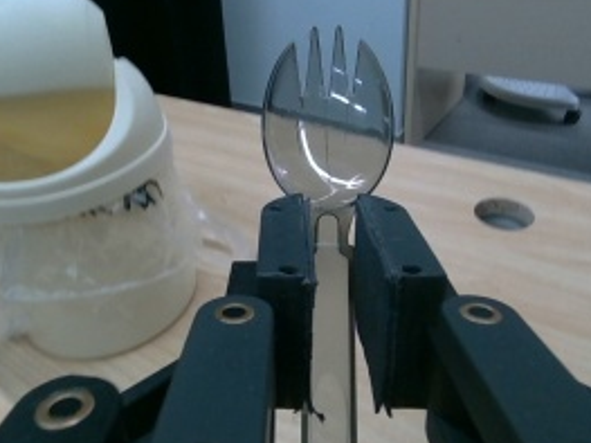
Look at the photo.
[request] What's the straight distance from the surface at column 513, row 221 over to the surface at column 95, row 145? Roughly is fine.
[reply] approximately 0.34 metres
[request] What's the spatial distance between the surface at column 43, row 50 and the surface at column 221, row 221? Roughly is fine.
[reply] approximately 0.23 metres
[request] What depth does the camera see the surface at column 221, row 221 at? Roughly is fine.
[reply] approximately 0.45 metres
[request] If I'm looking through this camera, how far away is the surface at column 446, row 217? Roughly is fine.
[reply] approximately 0.43 metres
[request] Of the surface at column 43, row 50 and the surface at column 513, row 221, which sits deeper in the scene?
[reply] the surface at column 513, row 221
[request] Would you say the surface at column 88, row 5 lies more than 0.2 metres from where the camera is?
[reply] yes
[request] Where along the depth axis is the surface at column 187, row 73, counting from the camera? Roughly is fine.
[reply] approximately 1.75 metres
